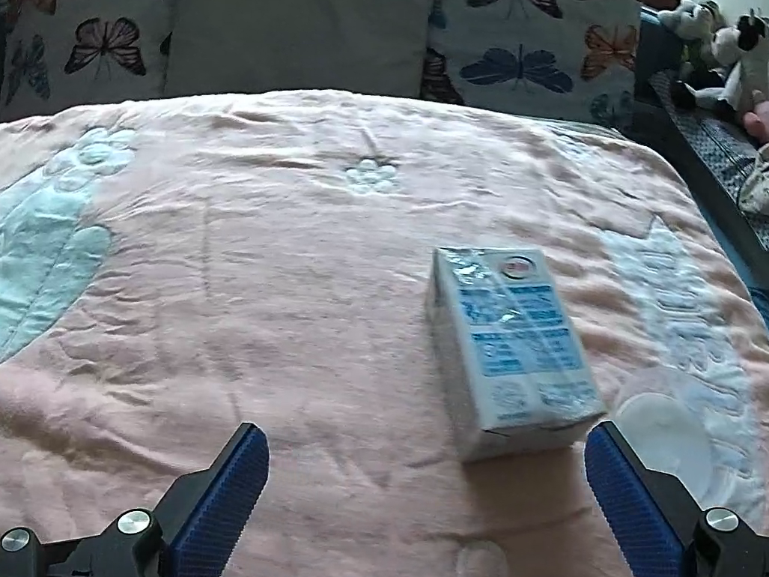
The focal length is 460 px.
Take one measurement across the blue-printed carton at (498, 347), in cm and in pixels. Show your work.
True span: about 7.1 cm
Endpoints: (438, 360), (575, 331)
Span in the image = sqrt((575 - 438)^2 + (360 - 331)^2) = 140 px
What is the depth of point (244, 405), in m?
0.216
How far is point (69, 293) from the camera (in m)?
0.236
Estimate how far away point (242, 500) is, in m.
0.093
